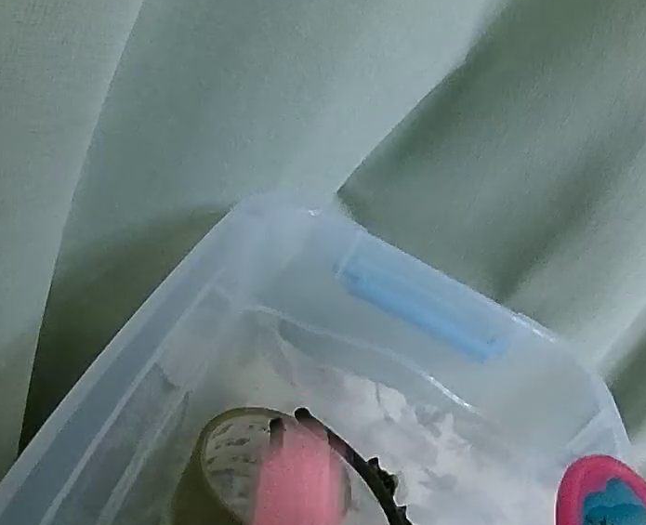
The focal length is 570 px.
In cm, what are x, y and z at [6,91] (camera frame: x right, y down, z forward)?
(-8.6, -5.3, 14.0)

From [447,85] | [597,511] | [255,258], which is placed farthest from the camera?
[447,85]

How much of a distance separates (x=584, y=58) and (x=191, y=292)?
0.899ft

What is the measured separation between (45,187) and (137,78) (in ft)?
0.360

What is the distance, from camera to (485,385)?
29.3 centimetres

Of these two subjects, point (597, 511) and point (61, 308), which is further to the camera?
point (61, 308)

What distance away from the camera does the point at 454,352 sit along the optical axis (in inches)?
11.34

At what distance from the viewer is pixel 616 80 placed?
303 mm

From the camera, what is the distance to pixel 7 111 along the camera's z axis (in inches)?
5.69

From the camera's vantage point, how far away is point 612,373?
422 millimetres

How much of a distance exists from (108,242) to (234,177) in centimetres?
8.2

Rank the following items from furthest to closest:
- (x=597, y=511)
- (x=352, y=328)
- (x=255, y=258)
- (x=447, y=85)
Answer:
(x=447, y=85), (x=352, y=328), (x=255, y=258), (x=597, y=511)

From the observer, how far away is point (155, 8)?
0.250 meters

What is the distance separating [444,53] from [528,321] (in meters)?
0.165

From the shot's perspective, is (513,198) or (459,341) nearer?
(459,341)

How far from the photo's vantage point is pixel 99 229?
31.0 cm

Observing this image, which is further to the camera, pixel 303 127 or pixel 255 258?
pixel 303 127

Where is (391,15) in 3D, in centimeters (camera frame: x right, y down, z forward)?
(3.6, -13.2, 28.1)

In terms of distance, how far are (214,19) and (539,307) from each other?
0.280m

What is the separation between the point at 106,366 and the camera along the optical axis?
13.5 cm

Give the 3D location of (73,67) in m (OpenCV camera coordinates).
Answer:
(-0.075, -0.065, 0.160)

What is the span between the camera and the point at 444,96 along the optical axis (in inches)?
14.06

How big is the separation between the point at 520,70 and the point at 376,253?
16.2 cm
